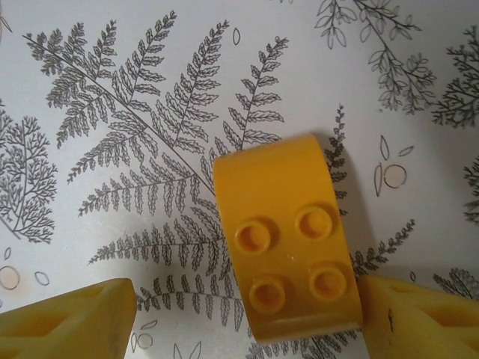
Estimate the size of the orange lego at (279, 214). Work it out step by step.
True span ≈ 5.8 cm
Edges: (263, 145), (309, 336)
Span in pixels = √((309 − 263)² + (336 − 145)²) = 196 px
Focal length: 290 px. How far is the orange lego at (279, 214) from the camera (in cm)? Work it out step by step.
Distance = focal length × true span / span in pixels = 290 × 5.8 / 196 = 8.6 cm
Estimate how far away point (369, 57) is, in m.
0.091
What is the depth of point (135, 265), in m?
0.104
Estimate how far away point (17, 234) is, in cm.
10.9
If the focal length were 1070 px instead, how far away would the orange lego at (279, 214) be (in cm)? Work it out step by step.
Distance = focal length × true span / span in pixels = 1070 × 5.8 / 196 = 31.7 cm
